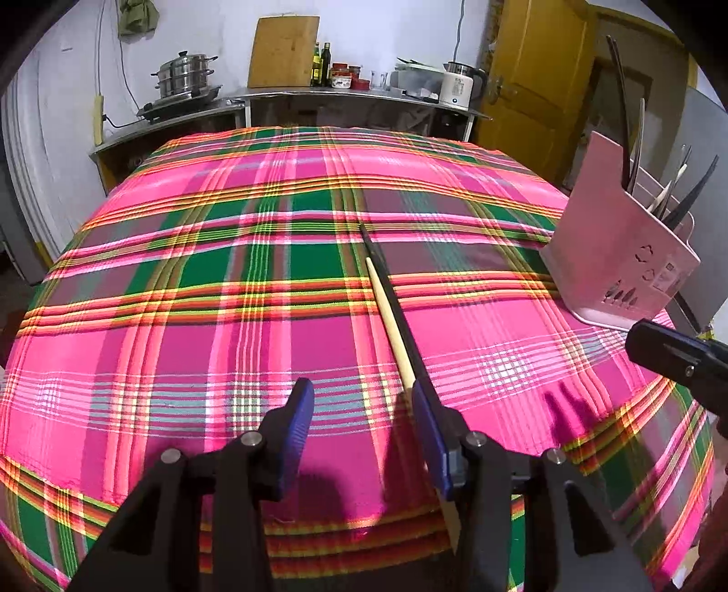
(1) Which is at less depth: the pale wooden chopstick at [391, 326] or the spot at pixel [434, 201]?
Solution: The pale wooden chopstick at [391, 326].
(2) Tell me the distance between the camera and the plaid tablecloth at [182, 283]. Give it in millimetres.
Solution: About 157 mm.
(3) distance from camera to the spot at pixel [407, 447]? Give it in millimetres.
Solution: About 112 mm.
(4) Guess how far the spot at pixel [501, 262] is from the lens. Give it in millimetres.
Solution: About 207 mm.
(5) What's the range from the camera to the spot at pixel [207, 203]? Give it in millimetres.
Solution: About 221 mm.
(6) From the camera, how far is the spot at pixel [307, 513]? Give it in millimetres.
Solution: About 89 mm.
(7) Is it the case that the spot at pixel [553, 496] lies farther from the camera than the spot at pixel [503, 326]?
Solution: No.
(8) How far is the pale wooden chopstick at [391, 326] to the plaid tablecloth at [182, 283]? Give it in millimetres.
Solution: About 137 mm.
